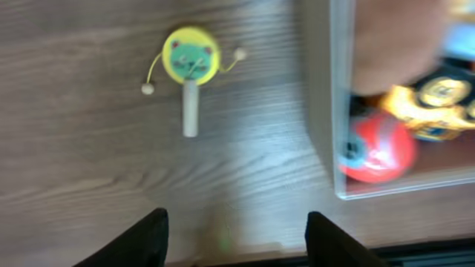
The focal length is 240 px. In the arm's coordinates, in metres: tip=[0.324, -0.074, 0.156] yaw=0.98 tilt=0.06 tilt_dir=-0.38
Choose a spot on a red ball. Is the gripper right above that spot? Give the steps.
Red ball: pixel (378, 158)
Going straight down, the gripper lands at: (237, 85)
Error right in the image ≈ 0.104 m
Error up in the image ≈ -0.023 m
Image right, in the arm's axes = (cos(yaw), sin(yaw)) = (cos(0.98), sin(0.98)) = (0.557, 0.830)
Image up, in the arm's axes = (-sin(yaw), cos(yaw)) = (-0.830, 0.557)
Move = error right · image right + error up · image up = 0.104 · (0.557, 0.830) + (-0.023) · (-0.830, 0.557) = (0.077, 0.074) m
Target = tip + move = (0.324, -0.074) + (0.077, 0.074) = (0.401, 0.000) m
Length of the move = √(0.077² + 0.074²) = 0.107 m
Lined up (within 0.02 m)? 0.107 ≥ 0.02, so no
